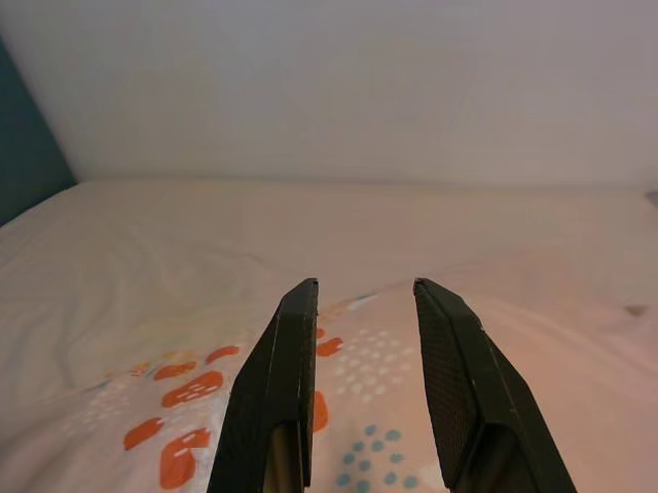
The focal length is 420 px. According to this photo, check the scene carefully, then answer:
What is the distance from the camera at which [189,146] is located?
2.859 ft

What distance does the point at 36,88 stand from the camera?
868 mm

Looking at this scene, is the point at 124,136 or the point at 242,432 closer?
the point at 242,432

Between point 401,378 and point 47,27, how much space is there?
3.138ft

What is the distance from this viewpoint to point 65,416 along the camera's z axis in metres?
0.326

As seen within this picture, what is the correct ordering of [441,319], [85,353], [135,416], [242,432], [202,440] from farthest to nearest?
[85,353]
[135,416]
[202,440]
[441,319]
[242,432]

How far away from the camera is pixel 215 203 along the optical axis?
0.834 meters

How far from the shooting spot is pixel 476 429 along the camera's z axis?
0.068 meters

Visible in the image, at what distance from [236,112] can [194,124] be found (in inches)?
3.86

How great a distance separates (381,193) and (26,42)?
2.543 feet

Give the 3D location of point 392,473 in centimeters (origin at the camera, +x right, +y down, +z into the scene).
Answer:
(3.6, 13.1, 23.4)

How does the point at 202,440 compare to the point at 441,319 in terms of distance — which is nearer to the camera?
the point at 441,319

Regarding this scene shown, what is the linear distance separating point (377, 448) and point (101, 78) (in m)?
0.894

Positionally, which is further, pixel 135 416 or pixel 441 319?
pixel 135 416

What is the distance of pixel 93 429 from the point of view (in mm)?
300

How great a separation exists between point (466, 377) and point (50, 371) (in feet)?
1.949

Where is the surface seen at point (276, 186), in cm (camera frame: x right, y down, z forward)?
(-11.0, -11.5, 86.6)

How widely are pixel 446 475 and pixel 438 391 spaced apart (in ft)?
0.051

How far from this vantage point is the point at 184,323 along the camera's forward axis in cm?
57.0

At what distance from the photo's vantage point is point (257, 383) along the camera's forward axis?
73 mm

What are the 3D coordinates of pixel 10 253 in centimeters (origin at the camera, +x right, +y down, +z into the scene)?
(-59.4, 2.1, 77.5)

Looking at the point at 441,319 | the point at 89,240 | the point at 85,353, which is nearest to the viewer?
the point at 441,319

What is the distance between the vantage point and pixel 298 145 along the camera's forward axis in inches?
32.48
